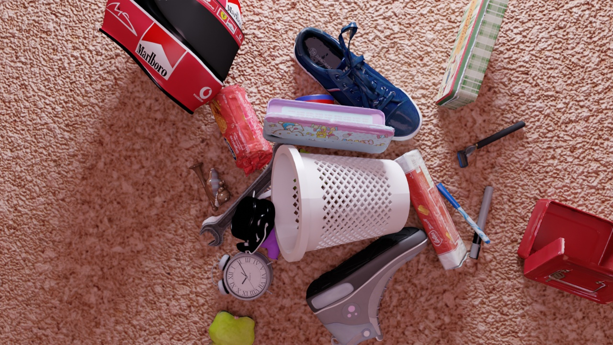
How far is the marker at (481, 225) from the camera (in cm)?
83.6
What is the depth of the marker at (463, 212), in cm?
83.0
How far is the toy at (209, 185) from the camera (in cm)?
86.6
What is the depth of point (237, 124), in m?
0.801
